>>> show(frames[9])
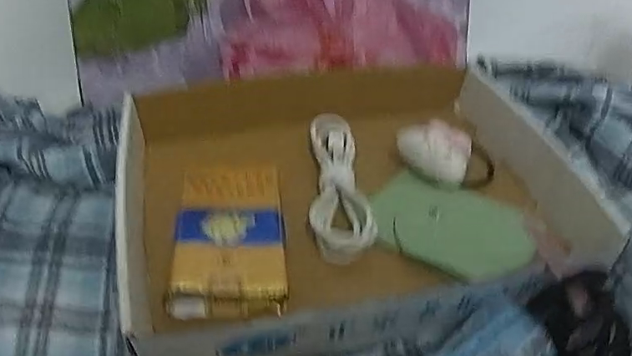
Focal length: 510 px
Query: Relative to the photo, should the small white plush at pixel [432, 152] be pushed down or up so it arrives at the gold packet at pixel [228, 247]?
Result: Down
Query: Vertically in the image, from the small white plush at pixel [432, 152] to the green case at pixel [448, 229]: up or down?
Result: Down
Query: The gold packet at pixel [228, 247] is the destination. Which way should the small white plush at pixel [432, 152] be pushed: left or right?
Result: Left
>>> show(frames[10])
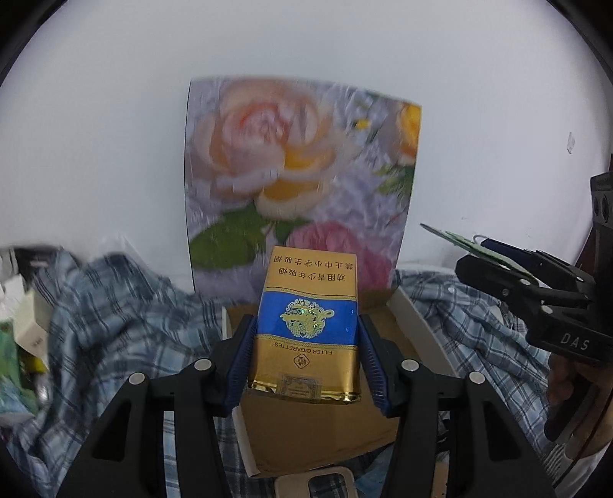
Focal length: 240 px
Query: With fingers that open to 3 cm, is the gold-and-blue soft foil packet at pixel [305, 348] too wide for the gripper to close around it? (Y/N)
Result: Y
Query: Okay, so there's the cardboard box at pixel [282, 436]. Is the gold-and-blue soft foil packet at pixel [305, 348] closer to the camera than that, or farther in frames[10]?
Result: Closer
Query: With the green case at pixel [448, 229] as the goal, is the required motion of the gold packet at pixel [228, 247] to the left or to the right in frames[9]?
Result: Right
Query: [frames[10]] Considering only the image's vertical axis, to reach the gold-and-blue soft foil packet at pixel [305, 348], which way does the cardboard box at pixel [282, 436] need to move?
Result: Up
